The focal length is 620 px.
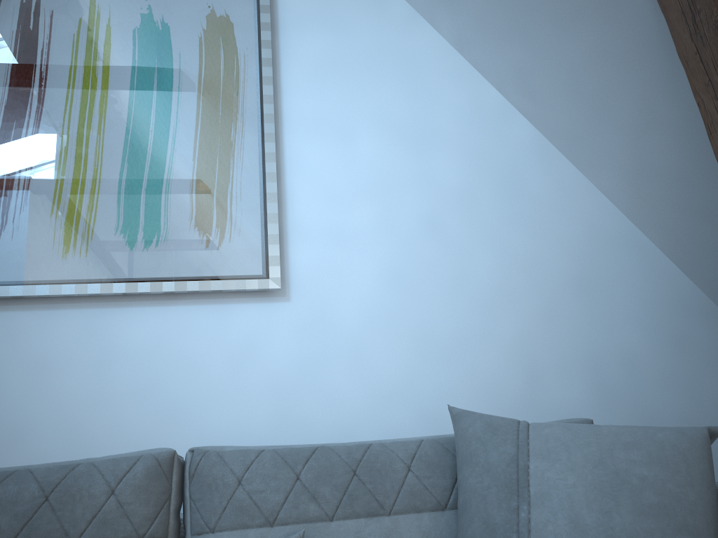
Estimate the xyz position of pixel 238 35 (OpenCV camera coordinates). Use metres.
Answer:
(-0.43, -0.82, 2.19)

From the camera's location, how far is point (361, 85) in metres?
2.26

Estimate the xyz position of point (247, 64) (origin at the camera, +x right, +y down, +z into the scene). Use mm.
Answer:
(-387, -714, 2165)

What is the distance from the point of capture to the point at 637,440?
44.8 inches

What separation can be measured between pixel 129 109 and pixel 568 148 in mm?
1546

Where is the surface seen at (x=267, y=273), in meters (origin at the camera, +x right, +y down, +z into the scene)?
(-0.29, 0.01, 1.98)

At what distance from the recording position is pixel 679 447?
44.1 inches

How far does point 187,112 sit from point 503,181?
1132 millimetres

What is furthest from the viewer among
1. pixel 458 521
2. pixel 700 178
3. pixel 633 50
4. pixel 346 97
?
pixel 346 97

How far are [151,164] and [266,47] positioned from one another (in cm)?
59

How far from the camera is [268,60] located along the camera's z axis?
2179 mm

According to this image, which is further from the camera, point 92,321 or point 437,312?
point 437,312

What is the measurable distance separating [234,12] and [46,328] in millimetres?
1248

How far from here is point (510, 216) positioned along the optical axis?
2.22 meters

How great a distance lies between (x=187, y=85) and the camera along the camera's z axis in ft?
6.91

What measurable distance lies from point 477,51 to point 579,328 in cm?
107

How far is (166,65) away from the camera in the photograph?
6.93 feet

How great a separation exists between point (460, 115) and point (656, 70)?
27.5 inches

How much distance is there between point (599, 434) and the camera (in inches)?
45.9

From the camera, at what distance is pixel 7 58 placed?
2.02 m

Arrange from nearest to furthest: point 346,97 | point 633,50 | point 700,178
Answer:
point 633,50, point 700,178, point 346,97

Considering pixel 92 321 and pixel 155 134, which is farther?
pixel 155 134

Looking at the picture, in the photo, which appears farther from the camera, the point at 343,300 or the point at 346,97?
the point at 346,97
